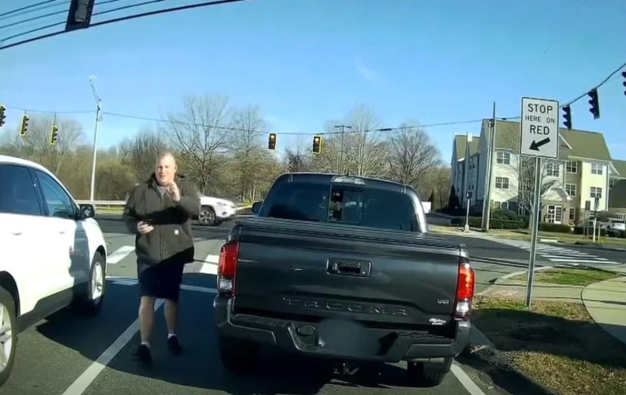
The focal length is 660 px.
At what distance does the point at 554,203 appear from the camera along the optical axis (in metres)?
69.9

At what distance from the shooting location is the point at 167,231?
648 cm

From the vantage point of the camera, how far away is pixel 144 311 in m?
6.41

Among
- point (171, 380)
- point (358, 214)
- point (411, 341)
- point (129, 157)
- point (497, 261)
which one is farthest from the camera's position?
point (129, 157)

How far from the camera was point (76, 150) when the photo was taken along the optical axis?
200 ft

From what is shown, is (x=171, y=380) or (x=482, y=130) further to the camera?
(x=482, y=130)

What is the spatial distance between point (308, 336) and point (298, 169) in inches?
2947

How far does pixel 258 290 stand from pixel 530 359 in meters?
3.57

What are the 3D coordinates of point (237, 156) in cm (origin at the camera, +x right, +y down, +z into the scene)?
(-725, -395, 6319)

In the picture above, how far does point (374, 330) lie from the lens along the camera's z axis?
5004mm

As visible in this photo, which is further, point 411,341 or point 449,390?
point 449,390

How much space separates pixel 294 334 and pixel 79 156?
59293 mm

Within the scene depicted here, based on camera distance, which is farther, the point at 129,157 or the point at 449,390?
the point at 129,157

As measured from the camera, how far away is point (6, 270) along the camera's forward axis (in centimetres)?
541

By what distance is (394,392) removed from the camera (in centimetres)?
589

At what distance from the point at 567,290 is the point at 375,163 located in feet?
185

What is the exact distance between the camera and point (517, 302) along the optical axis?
1110 centimetres

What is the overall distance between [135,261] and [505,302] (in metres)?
8.06

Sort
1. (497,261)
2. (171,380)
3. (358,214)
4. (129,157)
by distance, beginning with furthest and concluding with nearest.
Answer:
(129,157), (497,261), (358,214), (171,380)

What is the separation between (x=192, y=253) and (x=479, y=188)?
2820 inches

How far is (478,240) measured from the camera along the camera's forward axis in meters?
35.1

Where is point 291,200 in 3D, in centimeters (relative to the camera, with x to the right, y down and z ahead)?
(-23, 3, 732)

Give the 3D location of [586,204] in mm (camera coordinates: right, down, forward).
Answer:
(16434, 451, 39781)
